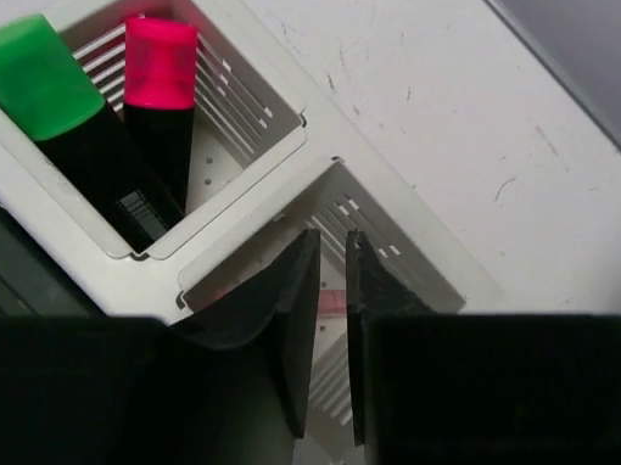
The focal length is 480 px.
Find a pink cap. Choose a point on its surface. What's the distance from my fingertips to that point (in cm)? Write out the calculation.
Where the fingertips would meet: at (332, 241), depth ~ 14.9 cm
Pink cap: at (160, 72), depth ~ 17.6 cm
Ahead = object depth - fingertip depth = 17.6 - 14.9 = 2.7 cm
Right of the fingertips ~ -6.5 cm
Down from the fingertips ~ -5.9 cm
Total distance = sqrt(ahead**2 + right**2 + down**2) = sqrt(2.7**2 + (-6.5)**2 + (-5.9)**2) = 9.2 cm
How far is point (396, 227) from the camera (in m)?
0.176
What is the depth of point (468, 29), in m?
0.384
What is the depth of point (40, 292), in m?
0.133
